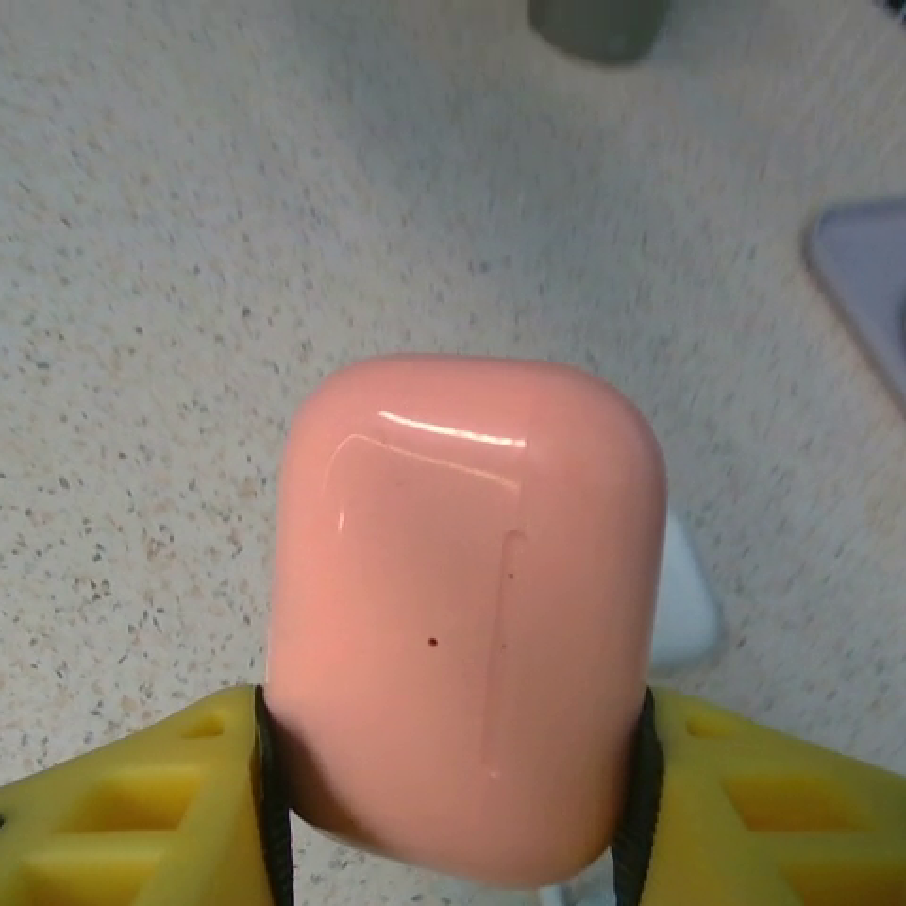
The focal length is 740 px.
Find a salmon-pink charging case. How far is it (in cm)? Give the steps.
Pixel: (472, 501)
Endpoints: (274, 602), (648, 636)
Size in pixels = √((648 − 274)² + (636 − 602)²) = 376 px
Actual size ≈ 4.0 cm
Depth = focal length × actual size / size in pixels = 740 × 4.0 / 376 = 7.9 cm
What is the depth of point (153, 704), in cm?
21.7
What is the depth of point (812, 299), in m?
0.357
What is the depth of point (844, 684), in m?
0.265
